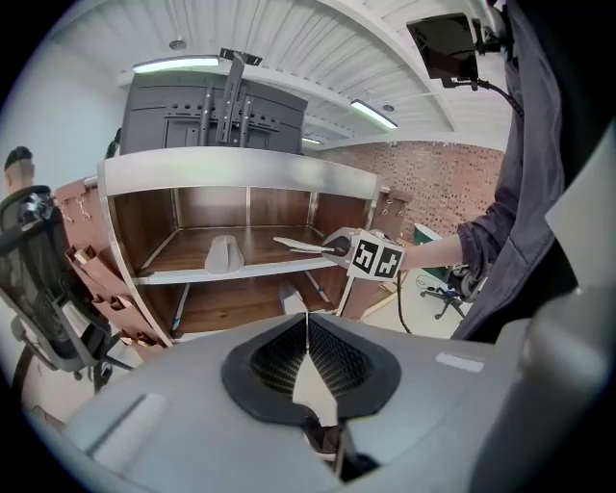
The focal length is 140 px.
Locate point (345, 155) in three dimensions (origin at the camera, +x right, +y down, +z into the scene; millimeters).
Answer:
(1268, -3093, 4500)

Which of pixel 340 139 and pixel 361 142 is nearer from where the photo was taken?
pixel 361 142

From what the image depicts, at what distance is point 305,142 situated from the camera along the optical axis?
5.01 m

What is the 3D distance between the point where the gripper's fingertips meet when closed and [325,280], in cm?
67.3

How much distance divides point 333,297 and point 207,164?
70.6cm

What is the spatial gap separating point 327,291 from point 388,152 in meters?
4.05

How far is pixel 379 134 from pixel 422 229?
2939mm

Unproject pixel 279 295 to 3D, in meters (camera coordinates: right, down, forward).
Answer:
(-0.146, 0.257, 0.709)

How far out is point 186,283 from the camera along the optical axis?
0.63 metres

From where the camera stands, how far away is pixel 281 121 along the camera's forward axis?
80.5 centimetres

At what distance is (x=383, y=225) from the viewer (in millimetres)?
562

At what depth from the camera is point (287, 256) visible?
1.645 ft

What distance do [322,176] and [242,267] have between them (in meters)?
0.33

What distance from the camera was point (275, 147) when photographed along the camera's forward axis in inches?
34.85

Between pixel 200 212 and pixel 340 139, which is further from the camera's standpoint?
pixel 340 139

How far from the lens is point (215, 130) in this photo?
1.880 feet

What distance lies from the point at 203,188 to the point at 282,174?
517mm

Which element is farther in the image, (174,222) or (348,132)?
(348,132)

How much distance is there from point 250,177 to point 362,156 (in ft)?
15.56

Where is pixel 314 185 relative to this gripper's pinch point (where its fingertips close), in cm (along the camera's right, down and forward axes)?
(0.6, -19.7, 22.8)

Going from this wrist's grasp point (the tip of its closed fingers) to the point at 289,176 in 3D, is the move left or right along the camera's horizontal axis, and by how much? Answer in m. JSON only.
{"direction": "left", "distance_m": 0.051}

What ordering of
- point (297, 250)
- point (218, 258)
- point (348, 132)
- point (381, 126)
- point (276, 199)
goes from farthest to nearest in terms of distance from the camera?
point (348, 132)
point (381, 126)
point (276, 199)
point (297, 250)
point (218, 258)

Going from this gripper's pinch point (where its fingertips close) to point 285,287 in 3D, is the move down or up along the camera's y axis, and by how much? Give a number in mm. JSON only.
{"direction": "down", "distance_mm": 171}

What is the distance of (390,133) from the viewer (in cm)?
293.4

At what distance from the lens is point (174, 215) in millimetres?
537

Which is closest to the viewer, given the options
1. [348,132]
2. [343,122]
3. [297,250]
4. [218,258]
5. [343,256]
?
[343,256]

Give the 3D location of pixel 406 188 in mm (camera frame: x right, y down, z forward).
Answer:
(2261, -1300, 2856)
